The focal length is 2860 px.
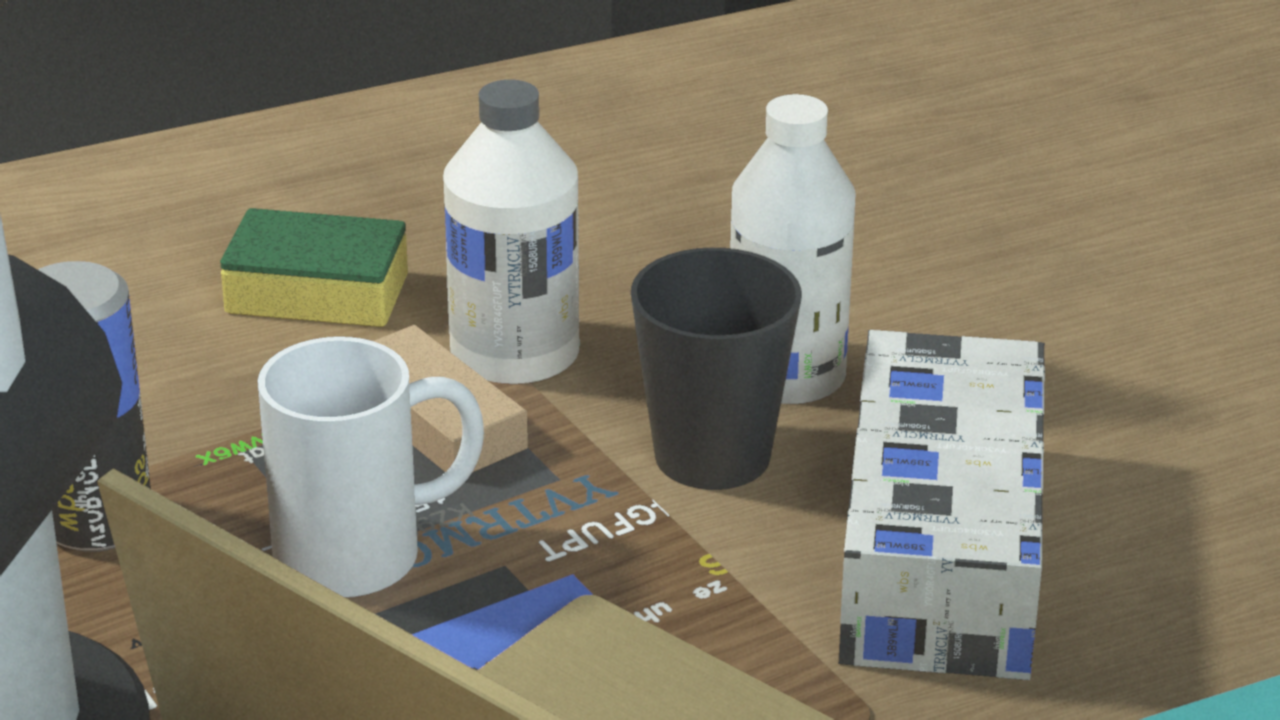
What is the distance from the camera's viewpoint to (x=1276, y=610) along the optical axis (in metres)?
1.327

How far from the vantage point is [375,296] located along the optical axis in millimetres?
1511

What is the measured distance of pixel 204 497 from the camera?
139.3 cm

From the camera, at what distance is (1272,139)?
1698 mm

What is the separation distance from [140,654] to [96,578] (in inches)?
2.46

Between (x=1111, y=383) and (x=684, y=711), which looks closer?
(x=684, y=711)

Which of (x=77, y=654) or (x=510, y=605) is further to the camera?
(x=510, y=605)

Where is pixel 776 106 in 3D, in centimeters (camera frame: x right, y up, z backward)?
(6.7, 12.5, -140.8)

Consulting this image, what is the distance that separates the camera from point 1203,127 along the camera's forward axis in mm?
1710

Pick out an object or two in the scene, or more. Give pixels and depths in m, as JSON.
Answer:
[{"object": "cup", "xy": [714, 376], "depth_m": 1.355}]

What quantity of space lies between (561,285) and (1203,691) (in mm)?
389

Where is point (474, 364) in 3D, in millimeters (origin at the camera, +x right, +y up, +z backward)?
(-85, -2, -1478)

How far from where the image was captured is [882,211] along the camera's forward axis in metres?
1.627

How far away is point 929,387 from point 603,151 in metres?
0.382

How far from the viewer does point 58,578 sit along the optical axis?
3.822ft

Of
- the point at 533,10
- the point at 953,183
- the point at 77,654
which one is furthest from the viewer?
the point at 533,10

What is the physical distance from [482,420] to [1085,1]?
2.207ft

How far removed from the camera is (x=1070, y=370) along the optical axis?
1492 mm
